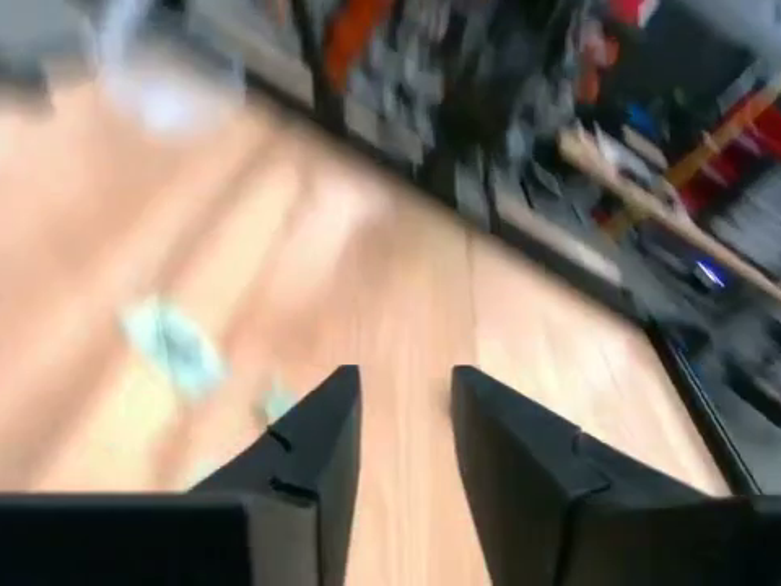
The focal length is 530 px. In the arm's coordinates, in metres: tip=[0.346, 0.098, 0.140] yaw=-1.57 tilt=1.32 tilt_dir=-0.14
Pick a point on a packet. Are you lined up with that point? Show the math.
Packet: pixel (173, 345)
Going straight down, the gripper lands: below the picture
Error right in the picture ≈ -0.037 m
Error up in the picture ≈ 0.134 m
Picture right, in the arm's axes = (cos(yaw), sin(yaw)) = (cos(-1.57), sin(-1.57)) = (0.001, -1.000)
Picture up, in the arm's axes = (-sin(yaw), cos(yaw)) = (1.000, 0.001)
Move = error right × picture right + error up × picture up = -0.037 × (0.001, -1.000) + 0.134 × (1.000, 0.001) = (0.134, 0.037) m
Goal = tip + move = (0.346, 0.098) + (0.134, 0.037) = (0.480, 0.135) m
Distance to move = √(0.134² + 0.037²) = 0.139 m
Lined up (within 0.02 m)? 0.139 ≥ 0.02, so no
